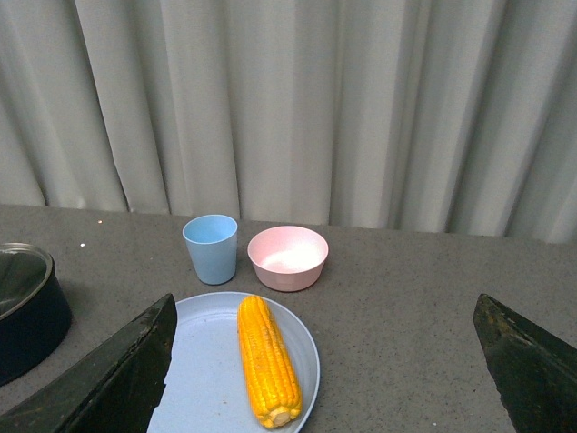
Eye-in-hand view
**Question:** Is the bowl at [286, 257] farther from the camera than the cup at [211, 248], or is it the other way around?
**Answer:** Of the two, the bowl at [286, 257] and the cup at [211, 248], the farther is the bowl.

**Question:** Range to the spot at [402, 166] in inches?
**Answer:** Seen from the camera, the spot at [402, 166] lies at a depth of 25.9 inches.

**Question:** Compute the depth of the spot at [392, 201] in camera coordinates. Give it in inches.
**Answer:** The spot at [392, 201] has a depth from the camera of 26.9 inches.

**Question:** Any idea how far the bowl at [286, 257] is from the cup at [211, 248] in inches?
**Answer:** Straight-line distance, the bowl at [286, 257] to the cup at [211, 248]: 5.6 inches.

**Question:** distance from camera to the spot at [167, 290] in inches?
**Answer:** Looking through the camera, the spot at [167, 290] is about 20.8 inches away.

**Question:** Depth reading at the spot at [118, 196] in inches?
**Answer:** The spot at [118, 196] appears at a camera distance of 28.5 inches.

**Question:** Where along the depth axis is the spot at [488, 411], counting from the camera in inches?
**Answer:** In camera coordinates, the spot at [488, 411] has a depth of 14.3 inches.

